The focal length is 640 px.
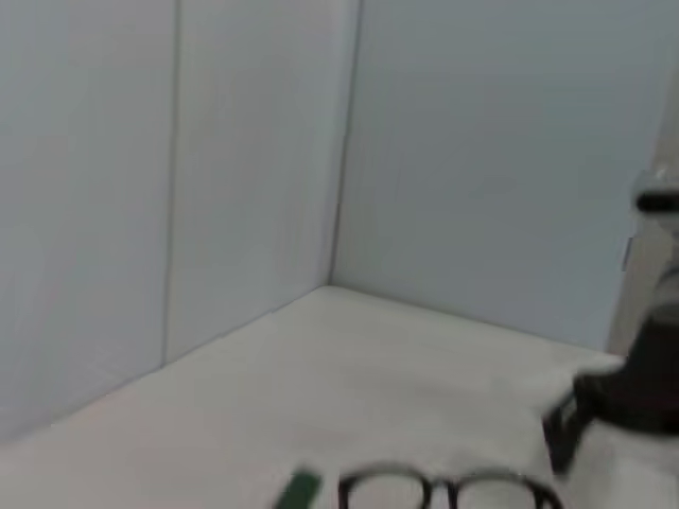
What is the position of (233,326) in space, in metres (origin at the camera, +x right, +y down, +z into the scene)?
(-0.112, 0.078, 0.734)

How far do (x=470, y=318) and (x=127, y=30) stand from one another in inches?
23.16

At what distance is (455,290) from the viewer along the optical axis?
893mm

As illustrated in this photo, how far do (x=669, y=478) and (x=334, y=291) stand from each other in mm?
498

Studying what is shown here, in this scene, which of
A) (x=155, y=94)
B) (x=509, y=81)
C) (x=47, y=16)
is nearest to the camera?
(x=47, y=16)

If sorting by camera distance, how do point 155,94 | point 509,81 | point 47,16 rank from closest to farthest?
point 47,16 < point 155,94 < point 509,81

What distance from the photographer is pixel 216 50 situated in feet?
1.99

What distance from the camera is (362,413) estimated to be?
0.60 metres

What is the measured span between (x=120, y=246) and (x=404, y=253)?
1.543ft

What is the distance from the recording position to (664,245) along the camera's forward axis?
79.7 cm

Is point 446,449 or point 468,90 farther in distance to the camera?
point 468,90

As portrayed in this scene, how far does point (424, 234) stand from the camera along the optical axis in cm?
89.4

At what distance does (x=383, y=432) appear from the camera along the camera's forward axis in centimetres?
57.0

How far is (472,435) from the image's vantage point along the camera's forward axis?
0.58m

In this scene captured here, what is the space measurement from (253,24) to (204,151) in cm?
14.8

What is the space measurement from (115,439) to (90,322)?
3.68 inches

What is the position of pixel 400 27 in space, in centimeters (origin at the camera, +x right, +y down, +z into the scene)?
(8.9, -30.5, 85.9)

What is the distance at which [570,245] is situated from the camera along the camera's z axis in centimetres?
82.4

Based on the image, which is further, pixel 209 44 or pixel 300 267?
pixel 300 267

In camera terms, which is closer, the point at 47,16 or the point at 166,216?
the point at 47,16

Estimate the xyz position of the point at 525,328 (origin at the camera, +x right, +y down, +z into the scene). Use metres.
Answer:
(0.258, 0.095, 0.867)

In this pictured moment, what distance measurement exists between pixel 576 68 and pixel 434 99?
0.17m

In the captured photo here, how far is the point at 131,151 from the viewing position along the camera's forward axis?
517 mm
